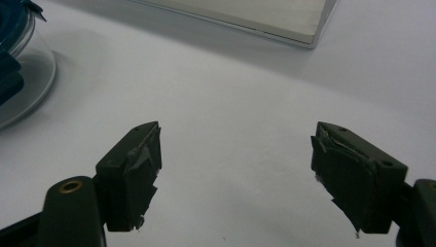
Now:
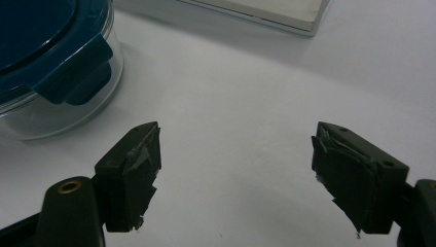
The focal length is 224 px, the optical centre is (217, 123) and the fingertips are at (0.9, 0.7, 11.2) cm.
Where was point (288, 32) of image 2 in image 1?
[289, 44]
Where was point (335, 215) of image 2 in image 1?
[333, 219]
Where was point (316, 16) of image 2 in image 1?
[316, 30]
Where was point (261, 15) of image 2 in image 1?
[263, 29]
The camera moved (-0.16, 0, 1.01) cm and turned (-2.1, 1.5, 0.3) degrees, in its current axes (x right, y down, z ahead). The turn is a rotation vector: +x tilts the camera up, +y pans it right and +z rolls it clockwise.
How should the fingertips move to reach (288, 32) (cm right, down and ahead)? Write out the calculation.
Match in image 1: (289, 44)
Lens distortion: small
Corrected for the turn = (289, 44) rotated by (2.1, -1.5, -0.3) degrees = (283, 35)
Parallax in x = 283 − 288 = -5 px, too small to triangulate
Depth ≈ 22.3 cm
Right of the camera = (x − centre x) × depth ÷ focal length = (288 − 217) × 22.3 ÷ 224 = 7.1 cm
Down from the camera = (y − centre y) × depth ÷ focal length = (32 − 123) × 22.3 ÷ 224 = -9.1 cm
From the fingertips = (right, down, depth) − fingertips = (7.1, -9.1, 22.3) − (0.9, 0.7, 11.2) = (6.2, -9.8, 11.1) cm
Between the fingers? no
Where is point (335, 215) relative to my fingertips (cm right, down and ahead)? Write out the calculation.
Match in image 1: (333, 219)
Lens distortion: small
Corrected for the turn = (333, 219) rotated by (2.1, -1.5, -0.3) degrees = (324, 208)
Parallax in x = 324 − 335 = -11 px
Pixels from centre = 324 − 217 = 107 px
Depth = (focal length × move right − pixels from centre × move ahead) ÷ parallax = (224 × (-0.16) − 107 × 1.01) ÷ (-11) = (-35.84 − 108.07) ÷ (-11) = -143.91 ÷ (-11) = 13.1 cm
Right of the camera = (x − centre x) × depth ÷ focal length = (335 − 217) × 13.1 ÷ 224 = 6.9 cm
Down from the camera = (y − centre y) × depth ÷ focal length = (215 − 123) × 13.1 ÷ 224 = 5.4 cm
From the fingertips = (right, down, depth) − fingertips = (6.9, 5.4, 13.1) − (0.9, 0.7, 11.2) = (6.0, 4.7, 1.9) cm
Between the fingers? no
